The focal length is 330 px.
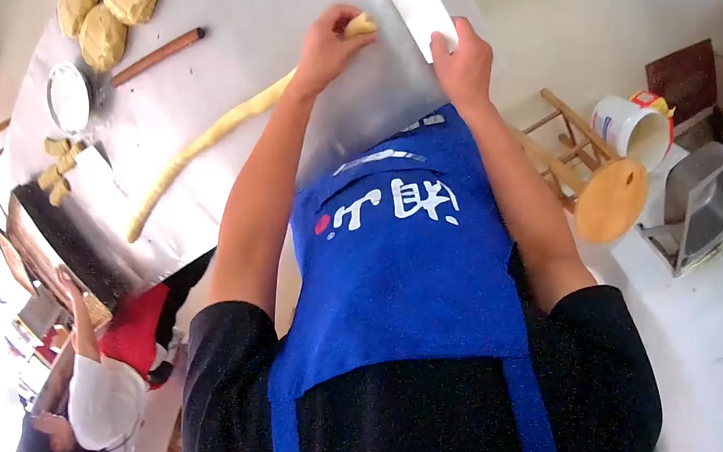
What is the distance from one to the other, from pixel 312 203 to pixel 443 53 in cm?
31.0

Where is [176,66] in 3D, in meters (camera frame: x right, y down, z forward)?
(-0.377, -0.305, 0.529)

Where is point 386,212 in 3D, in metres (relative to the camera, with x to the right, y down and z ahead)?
(0.030, -0.016, 0.397)

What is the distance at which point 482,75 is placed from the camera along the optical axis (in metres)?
0.390

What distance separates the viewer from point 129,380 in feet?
2.792

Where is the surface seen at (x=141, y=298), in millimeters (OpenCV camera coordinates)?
(-743, 268, 925)

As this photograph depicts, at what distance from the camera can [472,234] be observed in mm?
359

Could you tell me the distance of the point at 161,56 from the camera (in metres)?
0.514

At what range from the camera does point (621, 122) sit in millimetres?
1003

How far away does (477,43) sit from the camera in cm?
36.8

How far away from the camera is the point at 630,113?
3.167 feet

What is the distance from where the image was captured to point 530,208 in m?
0.379

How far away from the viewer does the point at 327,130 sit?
642 mm
